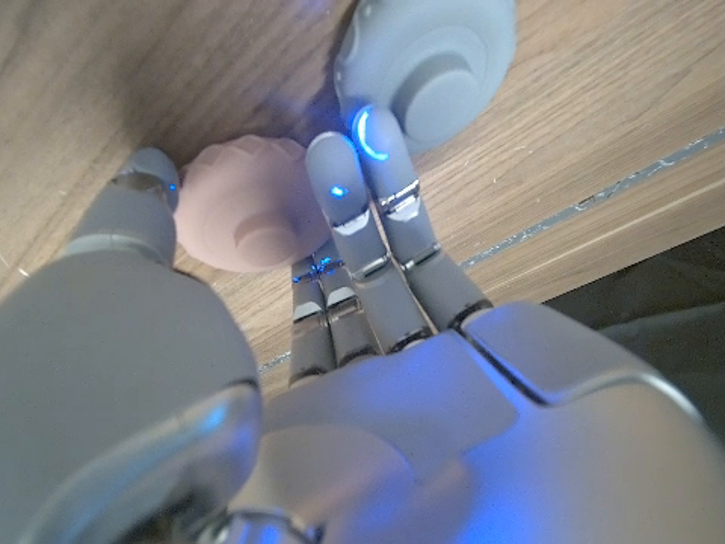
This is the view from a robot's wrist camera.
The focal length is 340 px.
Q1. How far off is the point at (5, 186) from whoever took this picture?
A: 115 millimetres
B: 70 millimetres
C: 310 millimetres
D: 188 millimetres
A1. A: 115 millimetres

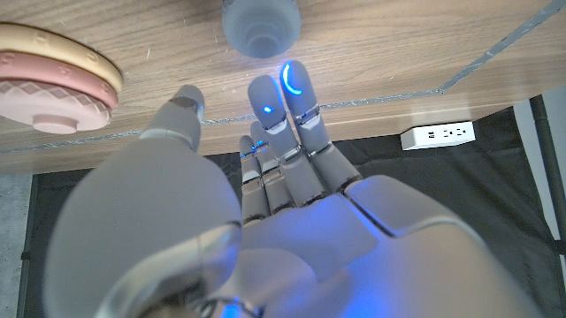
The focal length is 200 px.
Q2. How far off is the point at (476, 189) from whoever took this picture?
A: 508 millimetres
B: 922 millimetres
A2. A: 508 millimetres

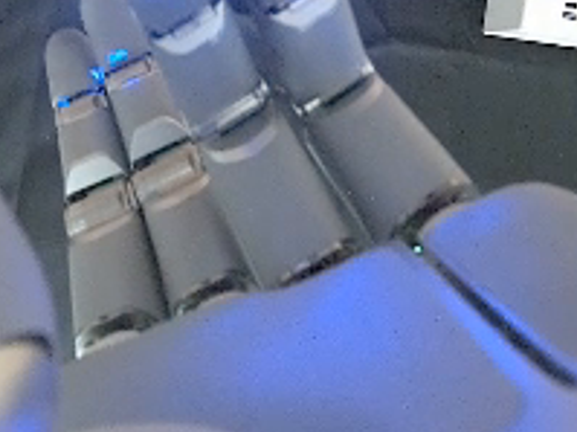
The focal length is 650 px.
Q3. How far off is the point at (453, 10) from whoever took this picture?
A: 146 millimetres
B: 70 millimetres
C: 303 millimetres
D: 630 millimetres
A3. D: 630 millimetres

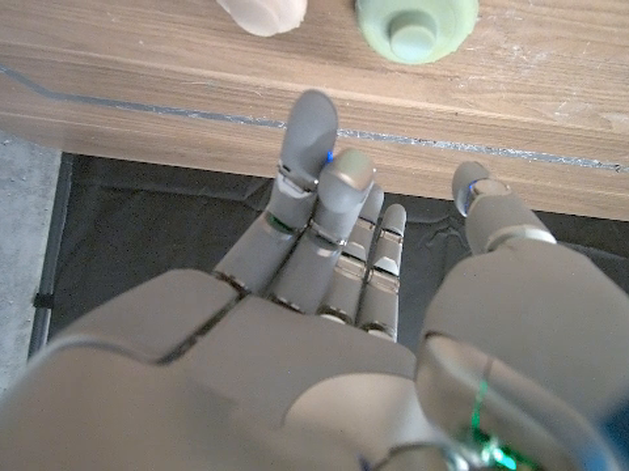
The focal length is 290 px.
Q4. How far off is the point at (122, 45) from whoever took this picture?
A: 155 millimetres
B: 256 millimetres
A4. B: 256 millimetres

